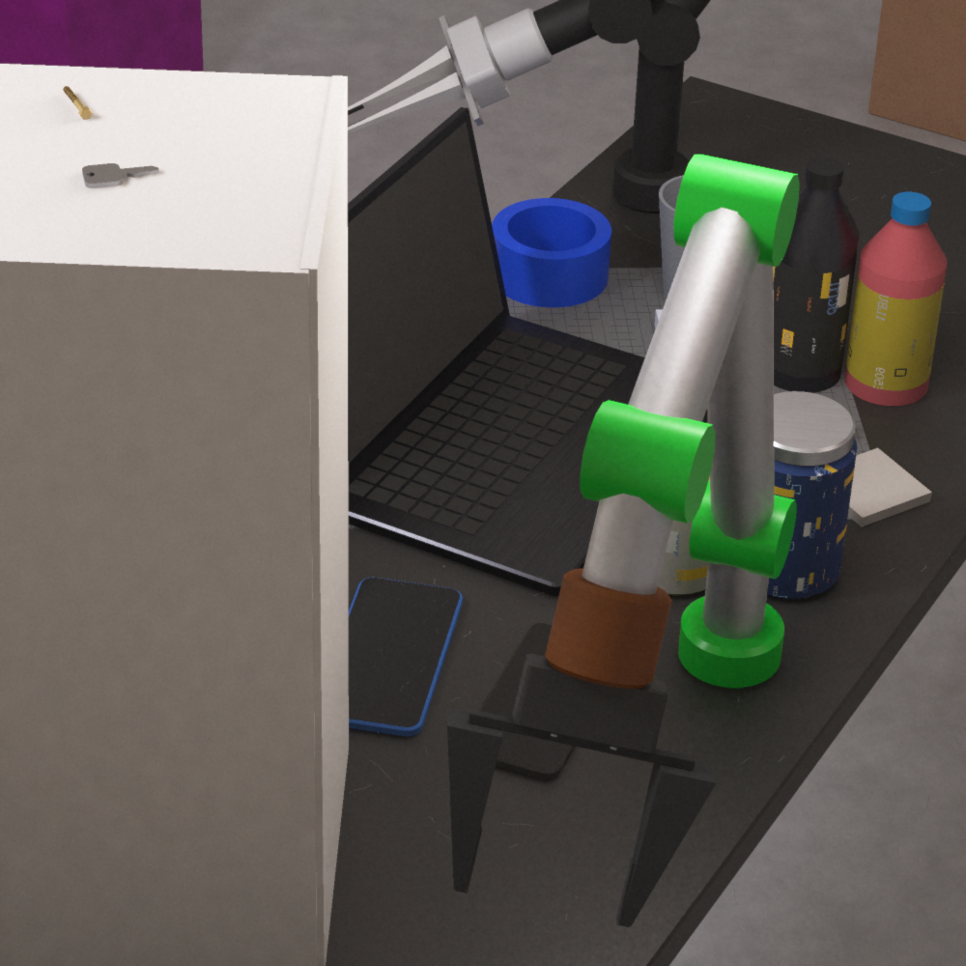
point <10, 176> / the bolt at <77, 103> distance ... 0.08 meters.
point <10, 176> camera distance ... 1.40 meters.
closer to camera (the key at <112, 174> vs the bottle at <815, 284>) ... The key.
